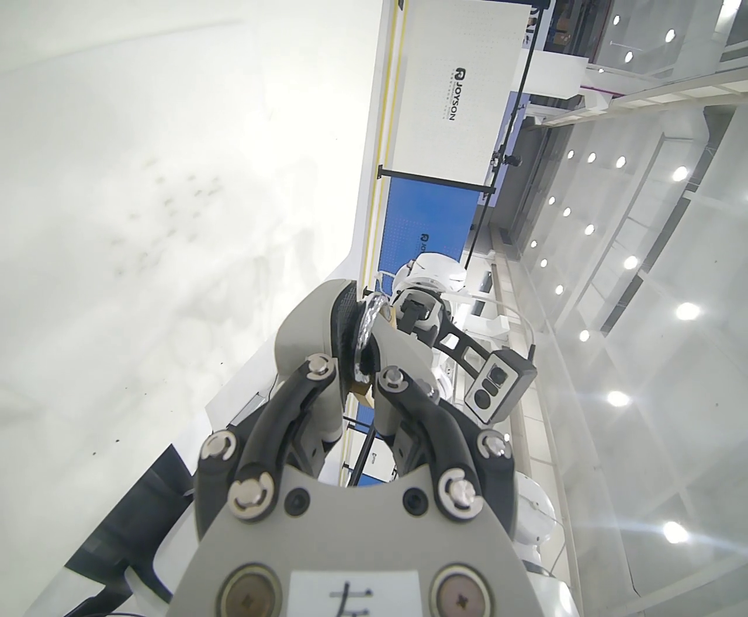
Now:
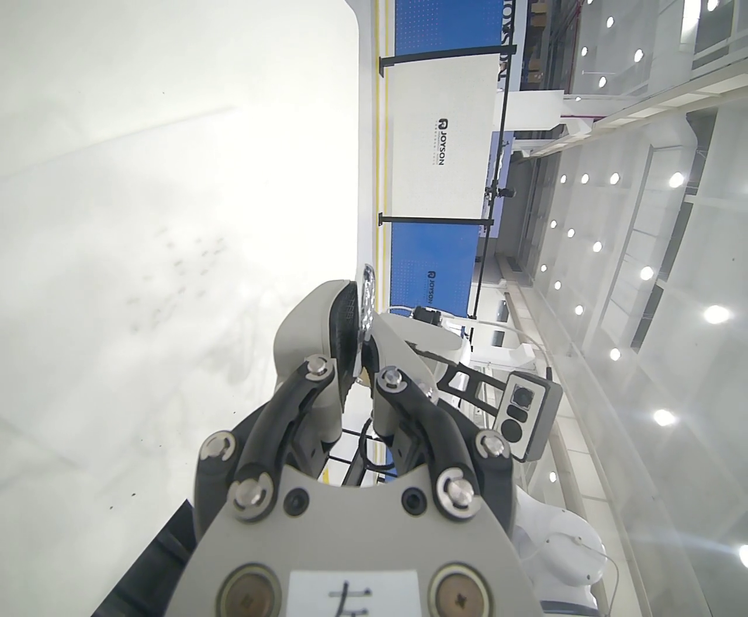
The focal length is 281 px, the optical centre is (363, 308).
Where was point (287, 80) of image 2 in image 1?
out of view
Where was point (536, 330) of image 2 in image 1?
[515, 304]
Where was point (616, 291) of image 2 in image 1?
[598, 276]
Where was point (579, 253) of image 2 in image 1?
[570, 233]
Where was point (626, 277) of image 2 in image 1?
[610, 263]
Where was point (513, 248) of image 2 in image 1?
[507, 219]
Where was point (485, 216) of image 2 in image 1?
[487, 183]
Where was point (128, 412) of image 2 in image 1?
[112, 360]
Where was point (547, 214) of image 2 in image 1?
[547, 189]
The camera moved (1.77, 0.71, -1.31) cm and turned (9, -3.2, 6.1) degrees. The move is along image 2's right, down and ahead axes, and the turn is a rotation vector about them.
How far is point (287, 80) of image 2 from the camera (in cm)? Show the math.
In image 1: out of view, so can't triangulate
Estimated depth ≈ 34.2 cm
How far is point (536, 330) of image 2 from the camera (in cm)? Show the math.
In image 1: (515, 304)
Lens distortion: small
Corrected for the turn = (515, 304) rotated by (-9, 3.2, -6.1) degrees = (538, 331)
Disparity in x = 538 - 536 = 2 px, too small to triangulate
Estimated depth ≈ 907.6 cm
